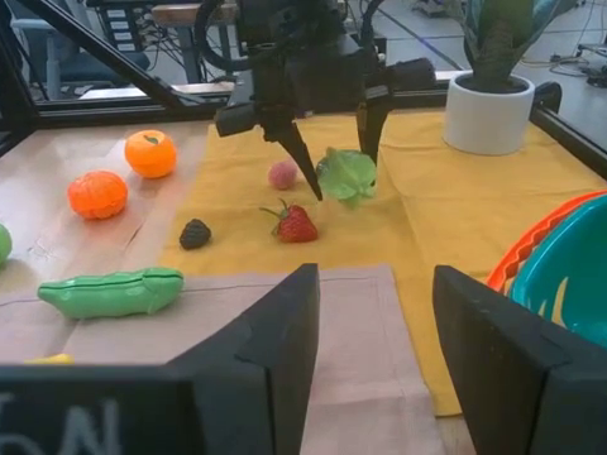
Q1. Would a gripper moving from the fruit at (151, 152) to the red strawberry at (296, 231) need to go rightward in the frame?
A1. Yes.

Q2. Does a tool sliding straight from the red strawberry at (296, 231) to the fruit at (151, 152) move toward the image's right edge?
A2. No.

Q3. Reading the image line by line, starting at the top like a page of text, which of the red strawberry at (296, 231) or the fruit at (151, 152) comes later?
A3. The red strawberry.

